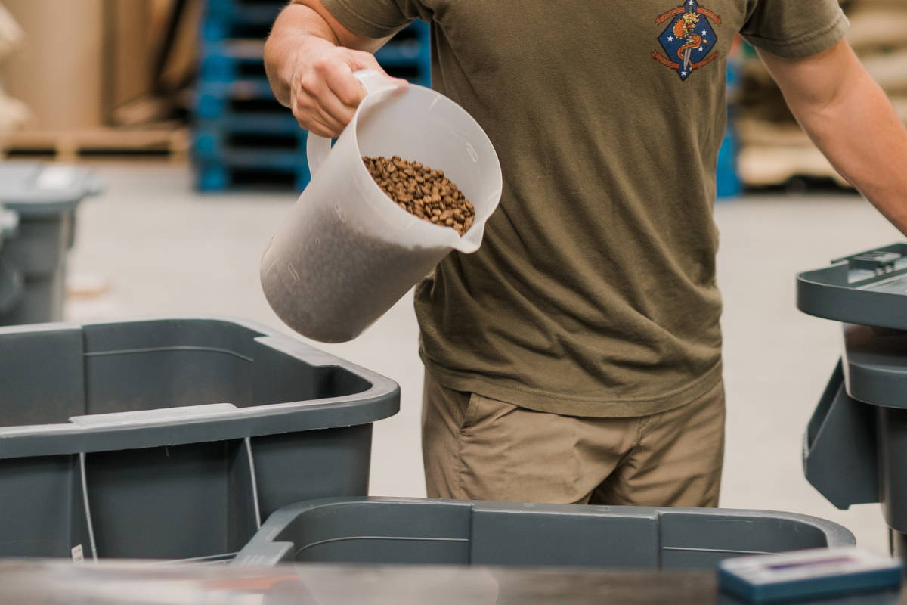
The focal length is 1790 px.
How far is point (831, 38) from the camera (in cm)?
218.6
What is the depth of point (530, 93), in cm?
207.6
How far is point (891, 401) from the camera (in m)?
1.97
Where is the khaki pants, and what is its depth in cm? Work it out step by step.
Position in the image: (571, 454)
Opposite edges: (422, 445), (721, 459)
Size in pixels = sqrt((721 - 422)**2 + (459 - 445)**2) = 299 px
Physical size ~ 36.7 cm
Depth = focal length * physical size / size in pixels = 1790 * 36.7 / 299 = 219.7 cm
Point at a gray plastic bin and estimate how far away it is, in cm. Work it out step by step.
Position in the image: (527, 535)
Opposite edges: (255, 535), (849, 535)
Size in pixels = 849 - 255 = 594 px
Physical size ~ 60.9 cm
Depth = focal length * physical size / size in pixels = 1790 * 60.9 / 594 = 183.5 cm
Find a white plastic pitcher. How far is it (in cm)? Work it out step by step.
Position in the image: (362, 219)
Opposite edges: (291, 326), (454, 103)
Size in pixels = sqrt((454 - 291)**2 + (326 - 103)**2) = 276 px
Physical size ~ 29.4 cm
Depth = focal length * physical size / size in pixels = 1790 * 29.4 / 276 = 190.7 cm
